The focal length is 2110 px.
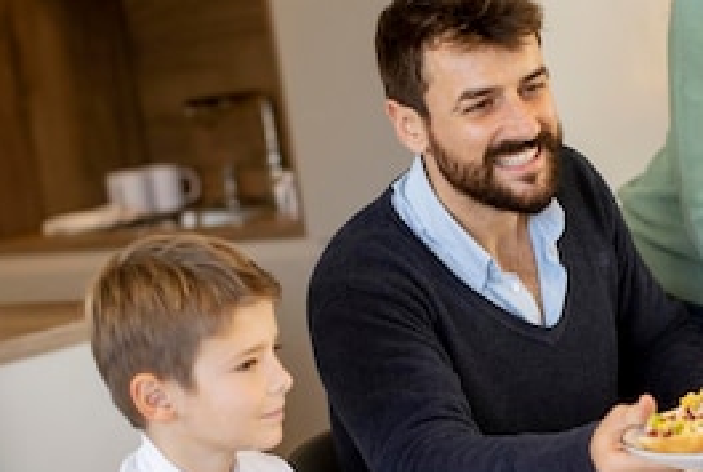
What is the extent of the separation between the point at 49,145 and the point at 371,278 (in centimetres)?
299

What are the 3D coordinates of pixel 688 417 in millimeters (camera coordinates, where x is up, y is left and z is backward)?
(-178, -330, -2059)

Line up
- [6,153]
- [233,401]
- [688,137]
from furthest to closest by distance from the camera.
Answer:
[6,153] > [688,137] > [233,401]

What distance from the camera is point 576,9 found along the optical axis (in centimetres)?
392

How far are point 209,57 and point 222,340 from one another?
309 cm

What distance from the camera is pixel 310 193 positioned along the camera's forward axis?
4.23 metres

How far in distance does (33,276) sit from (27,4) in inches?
29.0

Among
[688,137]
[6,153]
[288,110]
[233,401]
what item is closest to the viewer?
[233,401]

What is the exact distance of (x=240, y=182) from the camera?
5.34m

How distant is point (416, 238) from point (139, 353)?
35cm

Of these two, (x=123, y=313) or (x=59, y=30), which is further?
(x=59, y=30)

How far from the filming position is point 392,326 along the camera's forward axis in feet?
7.68

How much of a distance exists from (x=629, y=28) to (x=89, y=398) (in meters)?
1.24

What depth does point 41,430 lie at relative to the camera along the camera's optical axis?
3755 millimetres

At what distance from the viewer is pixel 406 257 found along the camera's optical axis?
2399 millimetres

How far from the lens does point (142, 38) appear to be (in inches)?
215

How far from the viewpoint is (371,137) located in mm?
4090

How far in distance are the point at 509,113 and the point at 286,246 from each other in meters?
2.00

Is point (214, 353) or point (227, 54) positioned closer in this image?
point (214, 353)

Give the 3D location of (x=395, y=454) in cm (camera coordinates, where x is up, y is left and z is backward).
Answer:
(-23, -5, -224)

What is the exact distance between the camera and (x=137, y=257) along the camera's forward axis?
7.78ft

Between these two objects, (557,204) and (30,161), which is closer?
(557,204)

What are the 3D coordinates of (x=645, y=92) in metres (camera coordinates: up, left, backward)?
(0.28, -0.57, -4.10)
